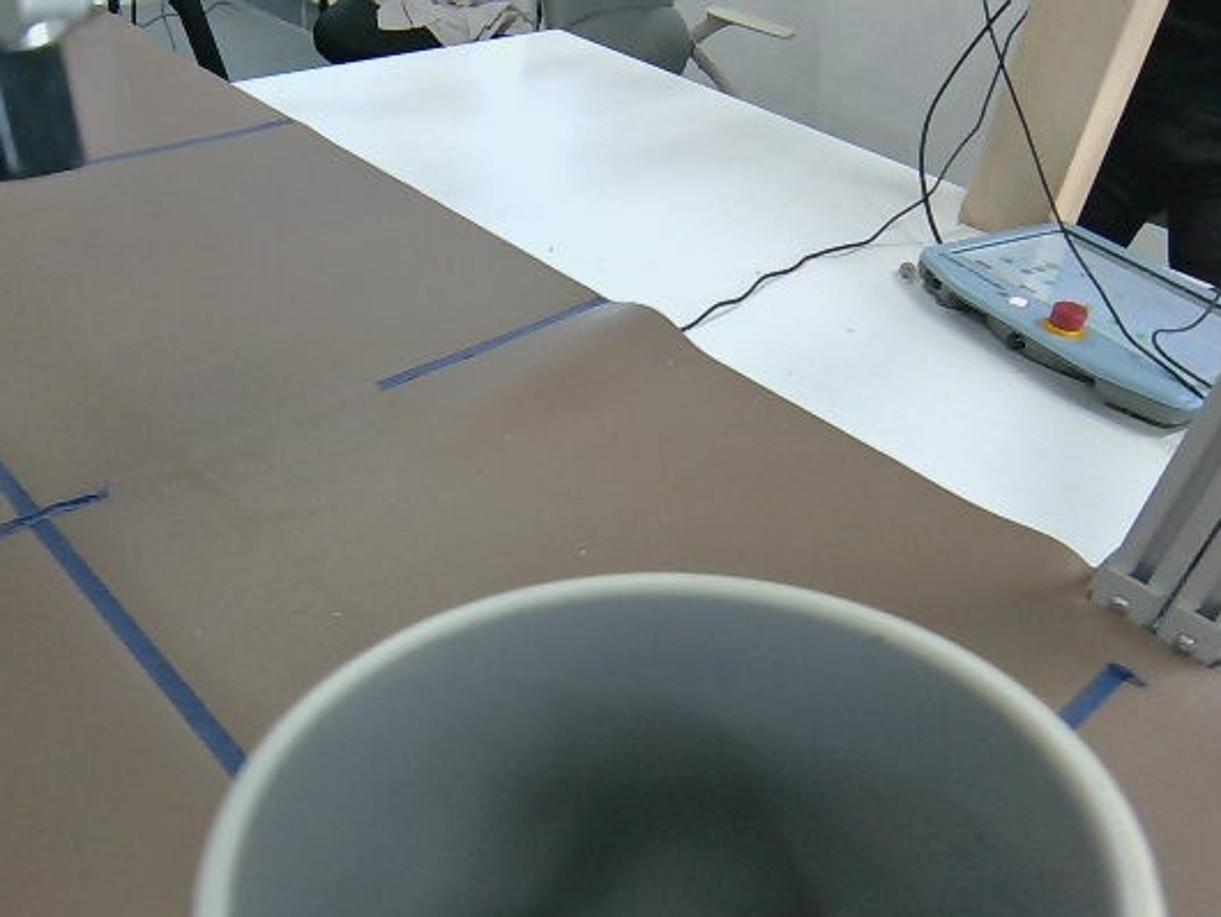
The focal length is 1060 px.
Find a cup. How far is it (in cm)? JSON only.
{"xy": [609, 839], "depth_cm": 14.6}
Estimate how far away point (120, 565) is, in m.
0.51
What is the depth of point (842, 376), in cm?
89.2
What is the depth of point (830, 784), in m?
0.13
